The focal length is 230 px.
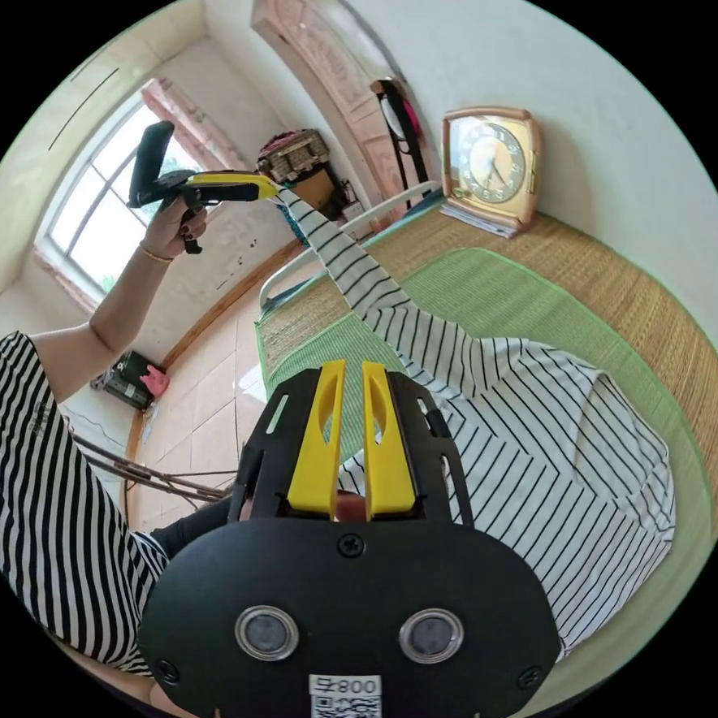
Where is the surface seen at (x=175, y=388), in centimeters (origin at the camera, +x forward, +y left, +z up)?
(227.8, 231.2, -34.9)

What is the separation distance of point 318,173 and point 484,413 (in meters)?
2.279

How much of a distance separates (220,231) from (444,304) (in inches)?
112.65

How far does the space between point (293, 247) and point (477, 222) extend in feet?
8.335

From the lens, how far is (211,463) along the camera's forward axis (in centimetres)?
130.5

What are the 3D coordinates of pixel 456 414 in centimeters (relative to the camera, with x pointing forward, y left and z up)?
(34.5, -16.0, -8.8)

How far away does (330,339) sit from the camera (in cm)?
57.3

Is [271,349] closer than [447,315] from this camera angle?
No

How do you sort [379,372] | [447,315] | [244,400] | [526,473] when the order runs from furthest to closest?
[244,400] > [447,315] > [526,473] > [379,372]

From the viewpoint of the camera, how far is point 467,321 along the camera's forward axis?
440 mm

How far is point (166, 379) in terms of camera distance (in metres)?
2.525

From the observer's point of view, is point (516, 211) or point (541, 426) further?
point (516, 211)

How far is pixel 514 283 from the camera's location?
0.435 m

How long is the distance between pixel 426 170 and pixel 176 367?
3566 mm

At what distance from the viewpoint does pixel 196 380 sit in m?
2.059

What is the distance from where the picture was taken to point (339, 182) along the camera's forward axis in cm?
183.4

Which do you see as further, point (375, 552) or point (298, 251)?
point (298, 251)

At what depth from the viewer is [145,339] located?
2.497m

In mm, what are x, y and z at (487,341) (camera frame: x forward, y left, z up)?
(390, -241, 34)

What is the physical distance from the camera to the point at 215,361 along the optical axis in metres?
2.076

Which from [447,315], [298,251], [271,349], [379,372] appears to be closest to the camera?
[379,372]

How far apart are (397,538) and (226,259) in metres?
3.207

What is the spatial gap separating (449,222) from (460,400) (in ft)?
2.072
